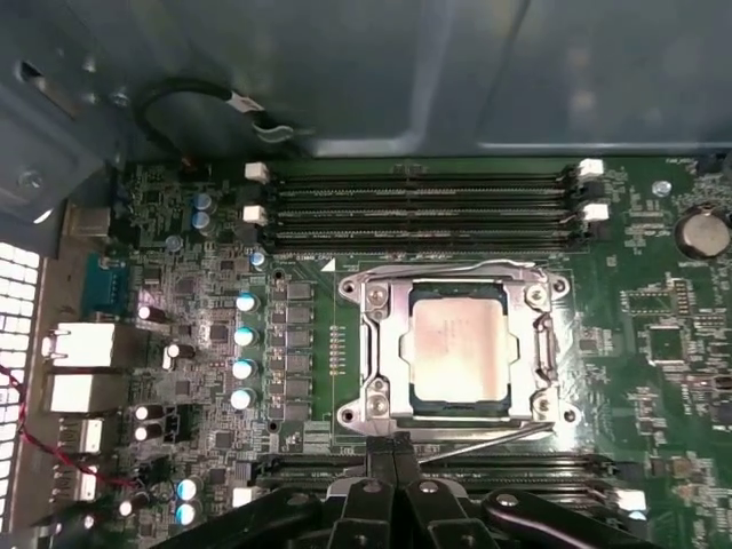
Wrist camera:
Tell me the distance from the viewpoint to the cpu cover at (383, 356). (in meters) around 0.193 meters
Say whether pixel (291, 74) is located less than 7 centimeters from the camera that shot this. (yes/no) no
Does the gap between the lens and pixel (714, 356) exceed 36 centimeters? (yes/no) no
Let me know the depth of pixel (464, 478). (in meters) around 0.184 meters
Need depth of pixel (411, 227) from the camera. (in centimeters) around 20.7 centimeters
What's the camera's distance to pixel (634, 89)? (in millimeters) around 168 millimeters
